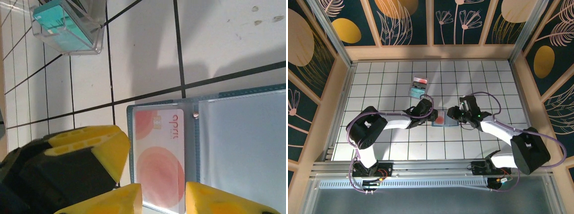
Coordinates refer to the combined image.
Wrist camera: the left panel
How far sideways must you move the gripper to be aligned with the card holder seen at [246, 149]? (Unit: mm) 59 millimetres right, approximately.
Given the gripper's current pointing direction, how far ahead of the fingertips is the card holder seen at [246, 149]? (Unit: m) 0.046 metres along the approach axis.
